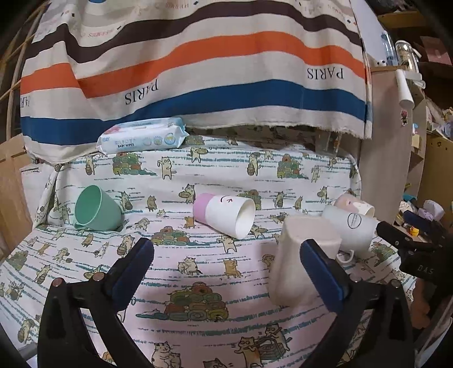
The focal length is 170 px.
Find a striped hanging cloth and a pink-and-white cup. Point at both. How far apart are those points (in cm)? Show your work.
Striped hanging cloth: at (198, 70), depth ≈ 35.3 cm
Pink-and-white cup: at (226, 212), depth ≈ 30.3 cm
Difference across the image ≈ 33.8 cm
Depth difference = 35.3 - 30.3 = 5.0 cm
Distance = sqrt(difference across the image^2 + depth difference^2) = sqrt(33.8^2 + 5.0^2) = 34.2 cm
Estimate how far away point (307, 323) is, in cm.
14.6
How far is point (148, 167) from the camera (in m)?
0.360
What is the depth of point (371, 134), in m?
0.387
